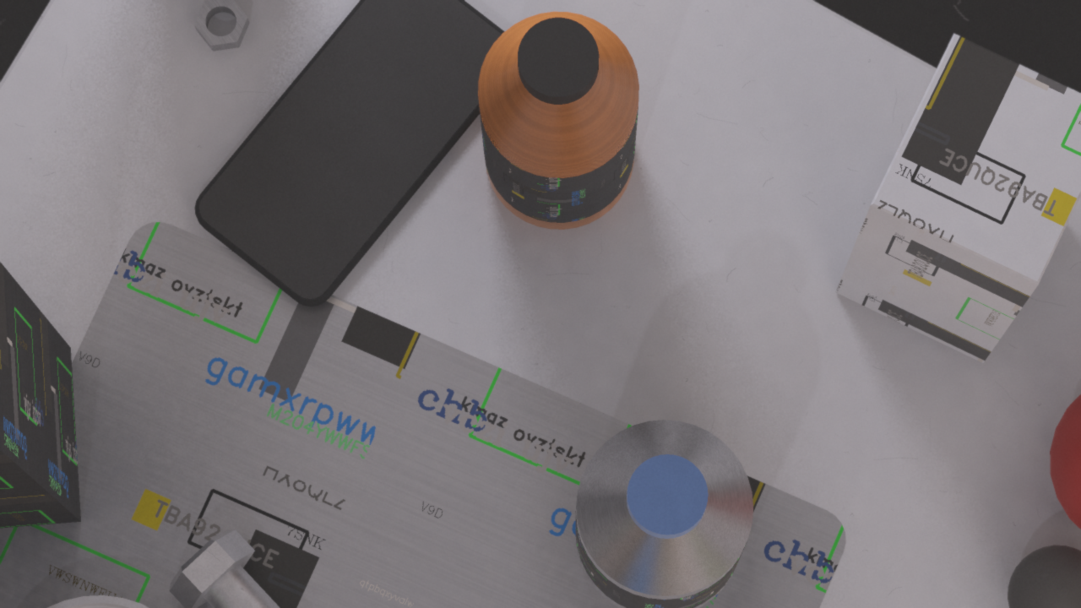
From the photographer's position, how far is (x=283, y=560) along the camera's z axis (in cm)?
153.6

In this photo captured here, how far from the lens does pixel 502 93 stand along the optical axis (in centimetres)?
142.4

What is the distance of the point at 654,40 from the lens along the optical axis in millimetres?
1572

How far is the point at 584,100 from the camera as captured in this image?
4.627ft

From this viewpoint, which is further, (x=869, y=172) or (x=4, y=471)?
(x=869, y=172)

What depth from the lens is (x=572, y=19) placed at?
4.568ft

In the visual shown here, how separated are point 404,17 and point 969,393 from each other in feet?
0.916

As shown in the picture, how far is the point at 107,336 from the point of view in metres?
1.552

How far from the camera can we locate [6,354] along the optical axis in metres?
1.354

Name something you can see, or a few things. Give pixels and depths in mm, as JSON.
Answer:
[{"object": "nut", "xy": [229, 39], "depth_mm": 1562}, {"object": "phone", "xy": [350, 142], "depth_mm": 1556}]

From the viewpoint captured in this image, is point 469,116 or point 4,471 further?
point 469,116

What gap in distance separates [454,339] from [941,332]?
0.198 metres

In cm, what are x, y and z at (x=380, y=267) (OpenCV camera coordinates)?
(-6.6, -1.5, 155.6)

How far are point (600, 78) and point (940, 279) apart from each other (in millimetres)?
151

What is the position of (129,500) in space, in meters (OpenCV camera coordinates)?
(-0.167, 0.080, 1.540)

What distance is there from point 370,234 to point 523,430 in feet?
0.334

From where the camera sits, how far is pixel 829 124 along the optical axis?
156.5 centimetres

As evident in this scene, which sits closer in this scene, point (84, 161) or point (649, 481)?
point (649, 481)
